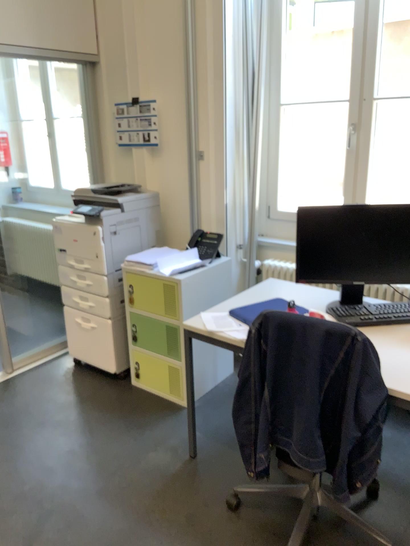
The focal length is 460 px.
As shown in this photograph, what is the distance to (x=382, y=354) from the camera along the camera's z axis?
1.83 m

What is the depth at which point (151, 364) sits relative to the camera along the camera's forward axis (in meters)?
2.84

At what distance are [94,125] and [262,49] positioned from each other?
1392mm

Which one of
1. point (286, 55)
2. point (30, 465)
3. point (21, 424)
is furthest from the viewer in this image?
point (286, 55)

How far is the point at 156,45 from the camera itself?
2.96 m

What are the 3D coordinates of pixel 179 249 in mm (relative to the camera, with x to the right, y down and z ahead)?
(-168, -119, 3129)

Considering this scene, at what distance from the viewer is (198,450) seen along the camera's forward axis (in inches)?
92.4

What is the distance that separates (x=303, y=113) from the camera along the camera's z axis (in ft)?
10.1

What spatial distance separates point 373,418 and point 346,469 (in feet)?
0.69

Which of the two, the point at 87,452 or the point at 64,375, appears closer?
the point at 87,452

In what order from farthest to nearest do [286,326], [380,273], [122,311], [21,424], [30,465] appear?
[122,311]
[21,424]
[30,465]
[380,273]
[286,326]

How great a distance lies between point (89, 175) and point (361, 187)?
7.55 feet

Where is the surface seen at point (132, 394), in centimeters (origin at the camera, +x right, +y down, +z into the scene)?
(-44, 79, 284)

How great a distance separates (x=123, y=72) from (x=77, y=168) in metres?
1.63

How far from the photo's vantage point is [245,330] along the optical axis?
1998mm

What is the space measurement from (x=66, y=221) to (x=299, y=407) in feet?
6.32

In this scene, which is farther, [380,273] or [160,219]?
[160,219]

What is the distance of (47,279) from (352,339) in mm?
3659

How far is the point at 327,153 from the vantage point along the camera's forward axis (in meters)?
2.96

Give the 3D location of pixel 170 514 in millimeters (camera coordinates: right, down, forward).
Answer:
(-142, 1057, 1964)

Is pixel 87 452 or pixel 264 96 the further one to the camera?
pixel 264 96

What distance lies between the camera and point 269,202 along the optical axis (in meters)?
3.27

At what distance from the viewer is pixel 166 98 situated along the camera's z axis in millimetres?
2992
